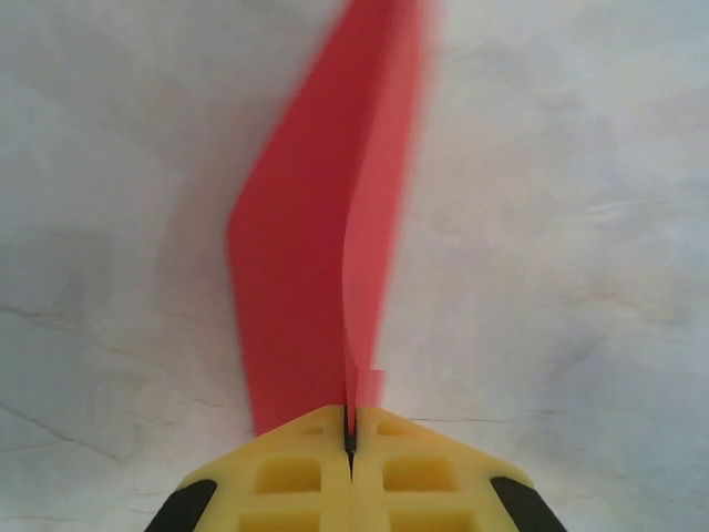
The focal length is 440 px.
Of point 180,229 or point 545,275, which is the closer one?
point 180,229

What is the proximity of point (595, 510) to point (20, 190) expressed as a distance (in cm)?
32.5

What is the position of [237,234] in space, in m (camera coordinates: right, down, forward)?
(-0.035, -0.010, 0.137)

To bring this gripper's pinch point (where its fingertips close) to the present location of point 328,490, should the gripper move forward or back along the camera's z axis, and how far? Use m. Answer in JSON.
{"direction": "back", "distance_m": 0.033}

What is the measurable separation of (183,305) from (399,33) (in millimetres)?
134

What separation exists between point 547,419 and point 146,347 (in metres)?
0.207

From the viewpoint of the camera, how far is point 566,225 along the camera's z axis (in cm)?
24.3

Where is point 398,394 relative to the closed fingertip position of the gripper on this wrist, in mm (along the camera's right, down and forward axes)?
(19, 15, 81)

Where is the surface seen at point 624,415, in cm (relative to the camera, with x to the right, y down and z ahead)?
(18.1, 9.7, 28.2)

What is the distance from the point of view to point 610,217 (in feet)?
0.893

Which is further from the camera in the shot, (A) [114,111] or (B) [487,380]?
(B) [487,380]

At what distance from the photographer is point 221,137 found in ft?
0.439

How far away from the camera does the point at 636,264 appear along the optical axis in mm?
292

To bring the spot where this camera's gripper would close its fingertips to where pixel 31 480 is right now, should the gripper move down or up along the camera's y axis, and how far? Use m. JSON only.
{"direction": "down", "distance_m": 0.018}

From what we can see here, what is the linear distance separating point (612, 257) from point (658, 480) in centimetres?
17.5

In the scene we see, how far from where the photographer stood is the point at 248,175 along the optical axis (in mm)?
139

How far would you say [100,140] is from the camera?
0.379 ft

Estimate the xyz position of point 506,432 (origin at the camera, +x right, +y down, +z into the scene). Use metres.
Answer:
(0.078, 0.081, 0.213)

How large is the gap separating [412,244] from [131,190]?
105 millimetres

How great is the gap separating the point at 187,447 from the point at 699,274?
413 mm

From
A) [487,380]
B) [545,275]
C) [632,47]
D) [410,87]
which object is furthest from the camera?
[632,47]

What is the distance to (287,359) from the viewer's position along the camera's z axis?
0.145 meters

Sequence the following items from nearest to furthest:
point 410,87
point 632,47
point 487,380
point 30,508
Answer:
point 30,508, point 410,87, point 487,380, point 632,47

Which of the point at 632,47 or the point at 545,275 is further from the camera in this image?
the point at 632,47

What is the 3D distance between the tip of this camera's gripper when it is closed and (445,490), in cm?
2.9

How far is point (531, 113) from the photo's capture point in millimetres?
225

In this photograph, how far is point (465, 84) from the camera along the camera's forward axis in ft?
0.644
